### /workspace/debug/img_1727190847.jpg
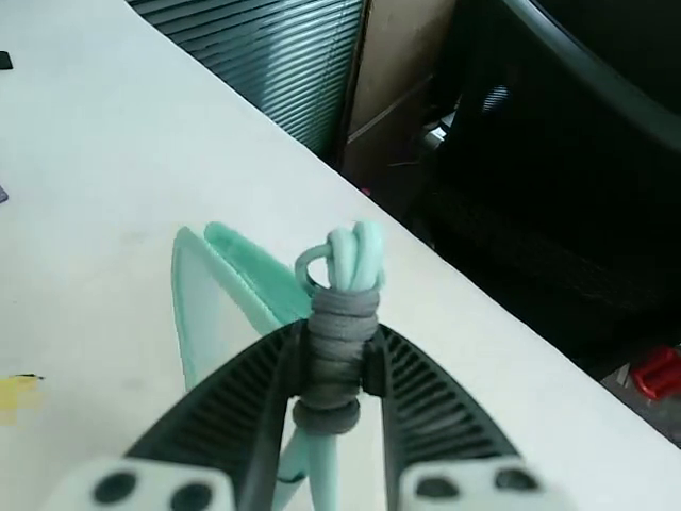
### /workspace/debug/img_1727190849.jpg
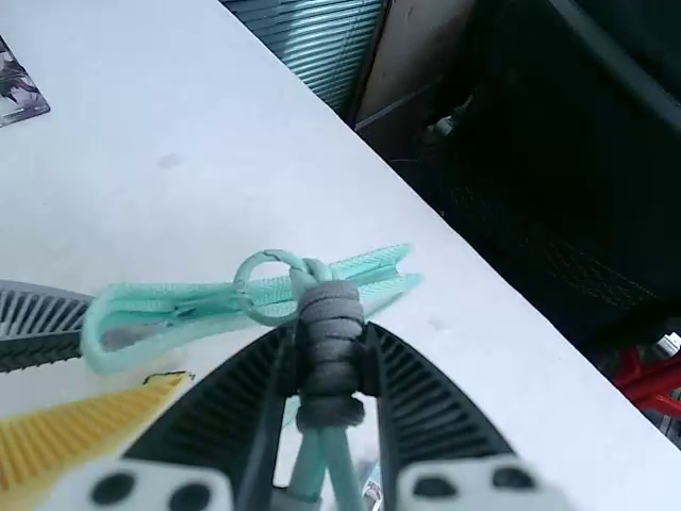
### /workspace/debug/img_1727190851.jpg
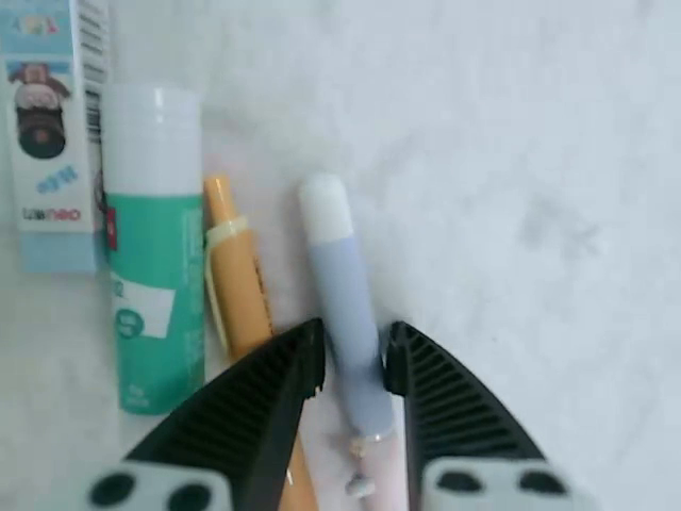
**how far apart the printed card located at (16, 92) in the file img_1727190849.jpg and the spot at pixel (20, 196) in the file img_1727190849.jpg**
That's roughly 0.116 m.

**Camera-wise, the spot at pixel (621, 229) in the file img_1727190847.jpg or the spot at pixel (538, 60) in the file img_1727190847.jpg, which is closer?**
The spot at pixel (538, 60) in the file img_1727190847.jpg sits closer.

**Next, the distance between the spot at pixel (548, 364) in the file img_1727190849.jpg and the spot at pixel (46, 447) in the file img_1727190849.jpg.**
I'd say 0.449 m.

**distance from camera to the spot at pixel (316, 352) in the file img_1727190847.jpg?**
Approximately 0.128 m.

